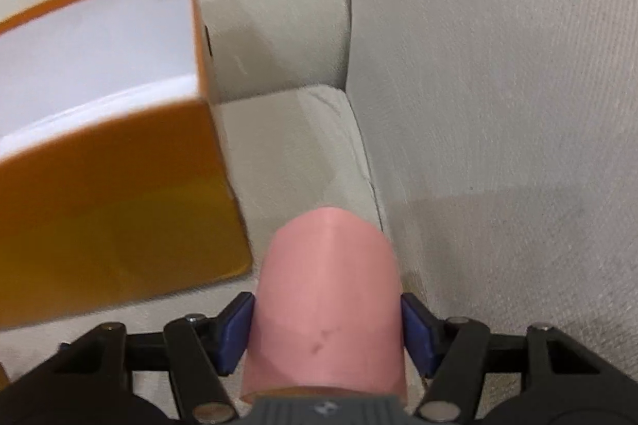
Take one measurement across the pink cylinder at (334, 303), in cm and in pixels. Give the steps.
Real span ≈ 4.5 cm
Edges: (255, 306), (400, 302)
Span in pixels = √((400 − 255)² + (306 − 302)²) = 145 px
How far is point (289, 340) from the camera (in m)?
0.100
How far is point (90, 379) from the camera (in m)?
0.059
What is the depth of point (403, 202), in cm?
22.5
